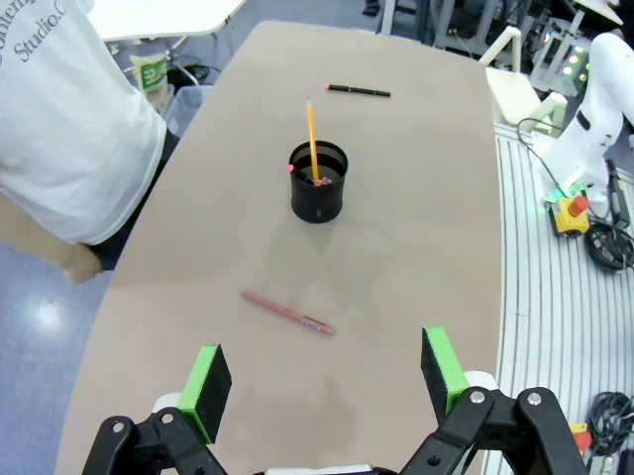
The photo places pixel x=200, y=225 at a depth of 554 mm.
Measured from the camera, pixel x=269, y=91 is 693 mm away.
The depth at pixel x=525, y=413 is 81 mm.
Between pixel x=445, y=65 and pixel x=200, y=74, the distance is 1820 mm.
